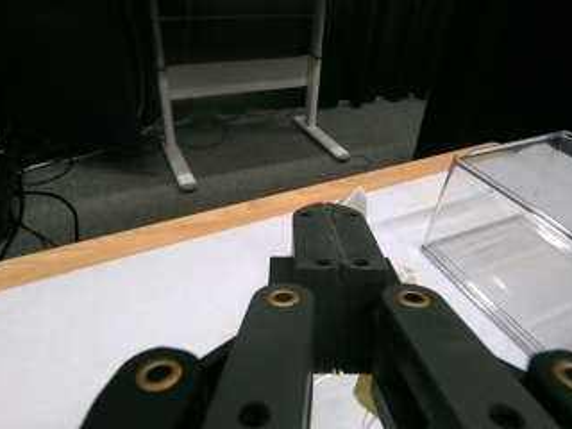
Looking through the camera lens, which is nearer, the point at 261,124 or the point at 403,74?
the point at 261,124

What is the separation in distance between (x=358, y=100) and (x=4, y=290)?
229.5 centimetres

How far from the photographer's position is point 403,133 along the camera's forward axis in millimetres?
2125

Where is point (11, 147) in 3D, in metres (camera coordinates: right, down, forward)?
(-1.061, -0.260, 1.491)

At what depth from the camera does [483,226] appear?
0.326 m

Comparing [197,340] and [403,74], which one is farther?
[403,74]

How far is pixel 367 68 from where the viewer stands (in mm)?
2298

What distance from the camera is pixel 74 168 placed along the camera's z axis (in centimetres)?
167.1

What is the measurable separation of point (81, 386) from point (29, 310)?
0.312ft

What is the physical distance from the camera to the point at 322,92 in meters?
2.292

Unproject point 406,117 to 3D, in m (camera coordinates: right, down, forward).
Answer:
(0.719, -0.580, 2.305)

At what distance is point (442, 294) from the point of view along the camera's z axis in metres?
0.358

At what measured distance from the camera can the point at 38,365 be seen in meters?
0.287

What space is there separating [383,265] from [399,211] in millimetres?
390

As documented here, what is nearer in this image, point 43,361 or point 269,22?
point 43,361

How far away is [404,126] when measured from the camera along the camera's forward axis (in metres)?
2.197

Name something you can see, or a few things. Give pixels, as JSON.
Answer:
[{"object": "clear plastic box", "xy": [551, 242]}, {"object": "tea bag", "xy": [358, 197]}]

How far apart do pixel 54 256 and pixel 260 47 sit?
178.0cm
